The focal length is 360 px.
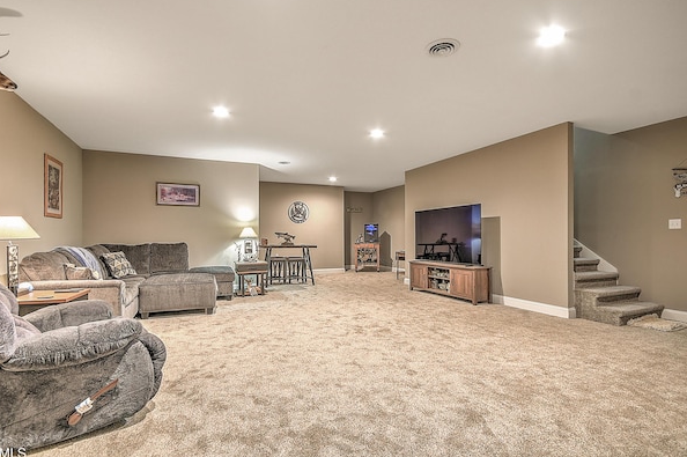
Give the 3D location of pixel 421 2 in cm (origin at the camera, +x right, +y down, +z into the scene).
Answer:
(47, -136, 217)

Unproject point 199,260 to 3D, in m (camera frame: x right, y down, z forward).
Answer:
(-2.66, 0.60, 6.53)

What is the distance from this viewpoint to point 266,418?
6.43 ft

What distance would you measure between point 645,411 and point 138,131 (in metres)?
5.79

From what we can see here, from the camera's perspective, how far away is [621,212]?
16.2 feet

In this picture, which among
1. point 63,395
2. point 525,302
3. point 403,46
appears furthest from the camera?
point 525,302

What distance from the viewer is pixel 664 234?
4.48m

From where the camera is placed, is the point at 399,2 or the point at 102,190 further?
the point at 102,190

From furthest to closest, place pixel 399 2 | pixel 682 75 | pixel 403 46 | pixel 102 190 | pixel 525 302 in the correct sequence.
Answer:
1. pixel 102 190
2. pixel 525 302
3. pixel 682 75
4. pixel 403 46
5. pixel 399 2

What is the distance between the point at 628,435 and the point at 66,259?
4965 mm

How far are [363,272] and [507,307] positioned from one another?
5.20 metres

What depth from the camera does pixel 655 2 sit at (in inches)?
86.5

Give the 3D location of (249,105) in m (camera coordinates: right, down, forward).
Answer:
(-1.03, -1.34, 3.88)

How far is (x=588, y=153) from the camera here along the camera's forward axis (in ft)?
17.8

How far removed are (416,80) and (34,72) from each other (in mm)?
3358

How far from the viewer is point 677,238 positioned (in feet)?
14.3

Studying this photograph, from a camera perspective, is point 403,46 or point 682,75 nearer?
point 403,46

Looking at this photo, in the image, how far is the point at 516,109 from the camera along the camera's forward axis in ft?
13.2

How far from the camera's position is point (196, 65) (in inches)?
116

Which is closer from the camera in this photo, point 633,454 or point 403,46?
point 633,454

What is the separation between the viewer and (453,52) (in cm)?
276

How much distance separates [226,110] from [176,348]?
8.42 ft

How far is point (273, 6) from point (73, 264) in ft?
11.7
